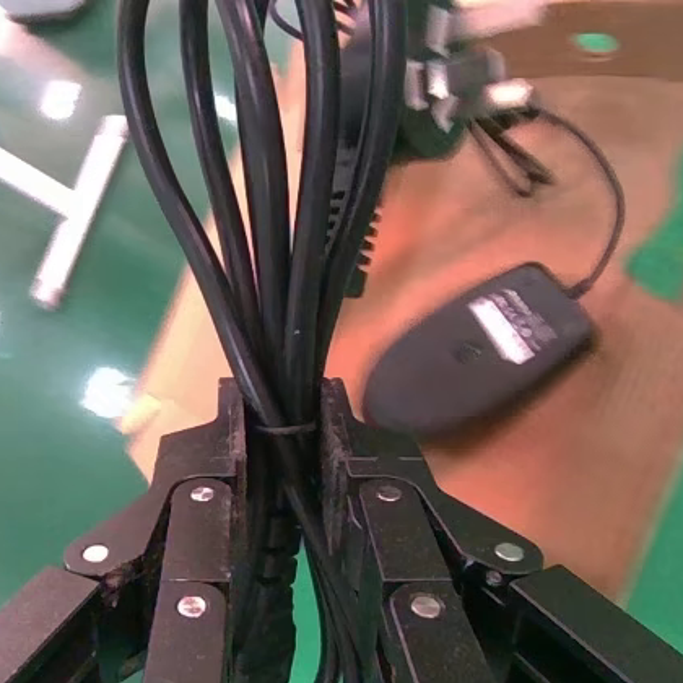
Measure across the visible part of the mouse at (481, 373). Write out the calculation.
Actual span: about 5.7 cm
Endpoints: (439, 309), (507, 411)
Apparent span = sqrt((507 - 439)^2 + (411 - 309)^2) = 123 px
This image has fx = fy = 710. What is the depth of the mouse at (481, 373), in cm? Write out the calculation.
Depth = focal length * actual span / apparent span = 710 * 5.7 / 123 = 32.9 cm
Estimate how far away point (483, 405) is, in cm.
31.7
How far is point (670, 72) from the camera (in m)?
0.310
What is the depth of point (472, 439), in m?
0.323
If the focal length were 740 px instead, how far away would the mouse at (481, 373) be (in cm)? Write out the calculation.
Depth = focal length * actual span / apparent span = 740 * 5.7 / 123 = 34.3 cm
